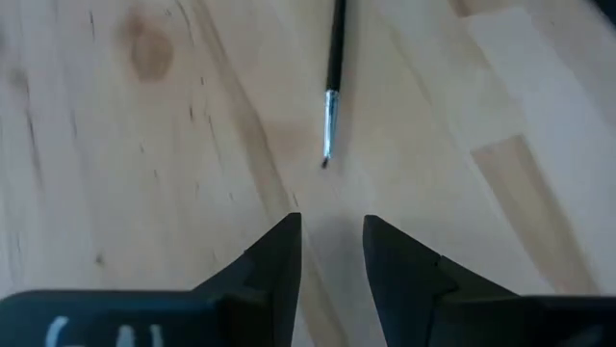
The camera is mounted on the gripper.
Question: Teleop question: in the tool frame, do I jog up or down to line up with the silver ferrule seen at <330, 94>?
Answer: up

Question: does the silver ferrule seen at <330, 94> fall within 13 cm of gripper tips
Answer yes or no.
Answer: yes

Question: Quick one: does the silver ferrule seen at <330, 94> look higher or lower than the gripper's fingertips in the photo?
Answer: higher

